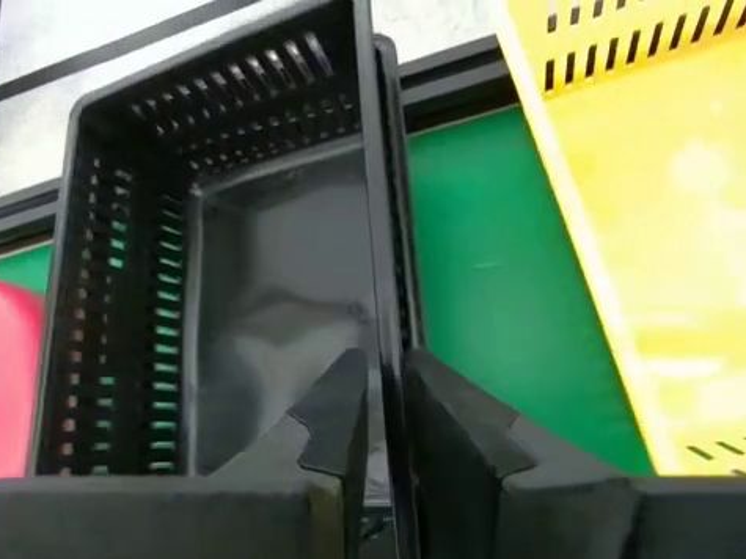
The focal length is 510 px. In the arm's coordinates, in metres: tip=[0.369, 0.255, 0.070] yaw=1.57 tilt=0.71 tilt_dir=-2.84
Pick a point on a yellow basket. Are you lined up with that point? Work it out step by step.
Yellow basket: pixel (676, 91)
Going straight down, the gripper lands at: (415, 402)
Offset right in the image ≈ 0.092 m
Offset up in the image ≈ 0.097 m
Image right, in the arm's axes = (cos(yaw), sin(yaw)) = (cos(1.57), sin(1.57)) = (0.001, 1.000)
Image up, in the arm's axes = (-sin(yaw), cos(yaw)) = (-1.000, 0.001)
Move = offset right × image right + offset up × image up = 0.092 × (0.001, 1.000) + 0.097 × (-1.000, 0.001) = (-0.097, 0.092) m
Target = tip + move = (0.369, 0.255) + (-0.097, 0.092) = (0.272, 0.347) m
Distance to move = √((-0.097)² + 0.092²) = 0.134 m
Lined up (within 0.02 m)? 0.134 ≥ 0.02, so no
